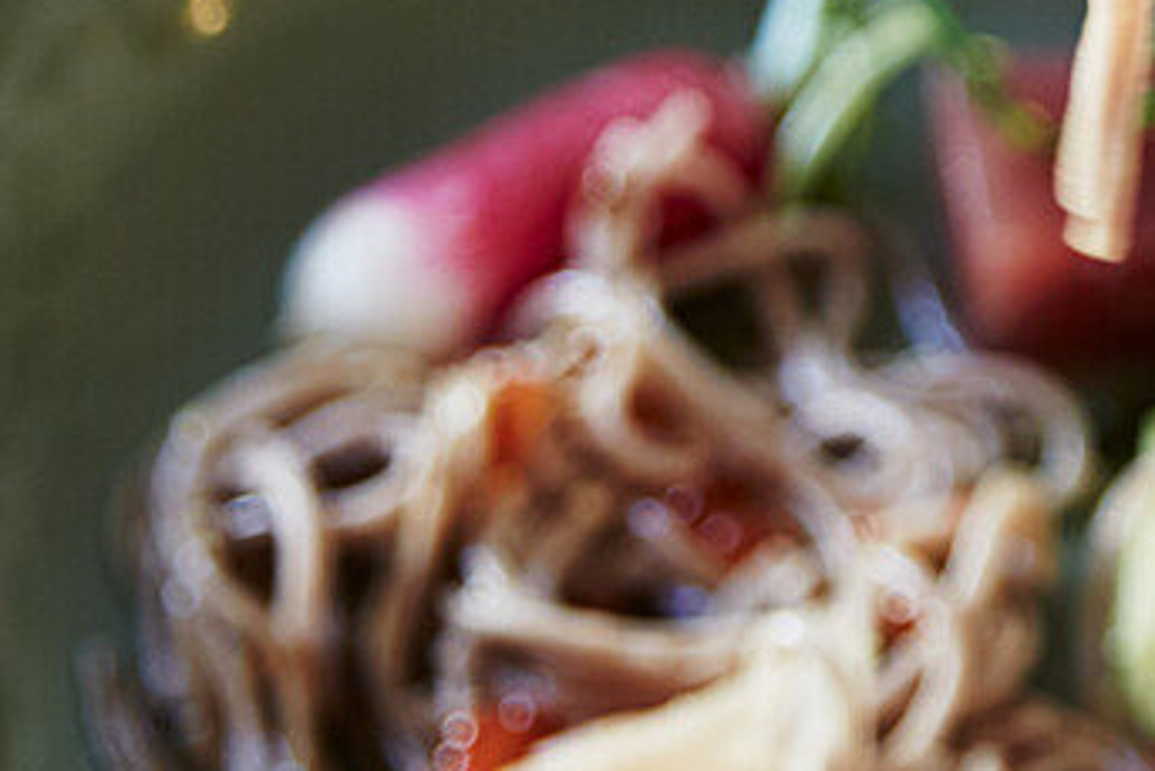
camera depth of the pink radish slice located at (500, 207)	57.7 centimeters
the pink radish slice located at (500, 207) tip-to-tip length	5.3 centimeters
